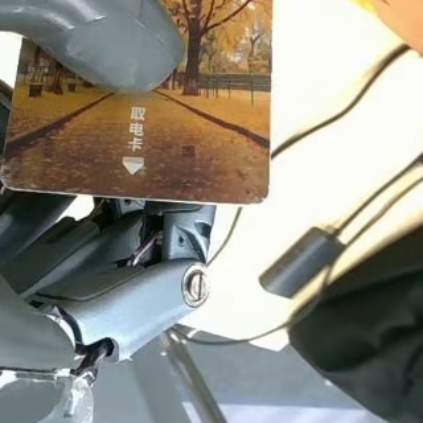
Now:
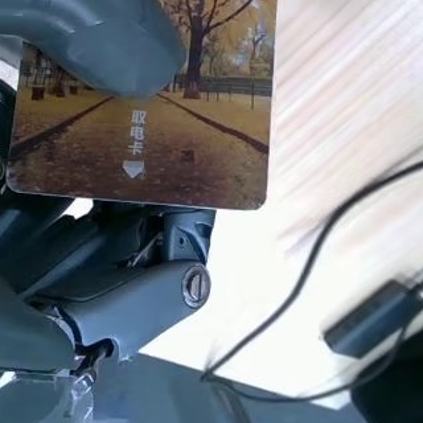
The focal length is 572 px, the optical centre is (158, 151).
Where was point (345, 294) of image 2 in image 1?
[274, 240]
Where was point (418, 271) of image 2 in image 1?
[336, 218]
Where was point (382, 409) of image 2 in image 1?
[312, 341]
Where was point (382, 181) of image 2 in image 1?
[298, 137]
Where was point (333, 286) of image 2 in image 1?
[263, 233]
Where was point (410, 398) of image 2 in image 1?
[337, 330]
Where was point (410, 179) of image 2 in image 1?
[320, 134]
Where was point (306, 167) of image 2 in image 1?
hidden
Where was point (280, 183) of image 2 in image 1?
hidden
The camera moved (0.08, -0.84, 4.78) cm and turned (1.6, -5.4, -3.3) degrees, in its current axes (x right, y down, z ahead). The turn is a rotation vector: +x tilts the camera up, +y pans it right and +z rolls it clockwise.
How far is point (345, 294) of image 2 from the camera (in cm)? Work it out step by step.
Same point in image 1: (274, 240)
Lens distortion: small
Corrected for the turn = (274, 240) rotated by (-1.6, 5.4, 3.3) degrees = (326, 267)
Disparity in y = 267 - 294 = -27 px
Pixels from centre = 267 - 151 = 116 px
Depth = (focal length * move down - pixels from centre * move ahead) / disparity = (572 * (-0.84) - 116 * 4.78) / (-27) = (-480.48 - 554.48) / (-27) = -1034.96 / (-27) = 38.3 cm
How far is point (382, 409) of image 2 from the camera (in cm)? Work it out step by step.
Same point in image 1: (312, 341)
Lens distortion: small
Corrected for the turn = (312, 341) rotated by (-1.6, 5.4, 3.3) degrees = (361, 375)
Disparity in y = 375 - 409 = -34 px
Pixels from centre = 375 - 151 = 224 px
Depth = (focal length * move down - pixels from centre * move ahead) / disparity = (572 * (-0.84) - 224 * 4.78) / (-34) = (-480.48 - 1070.72) / (-34) = -1551.2 / (-34) = 45.6 cm
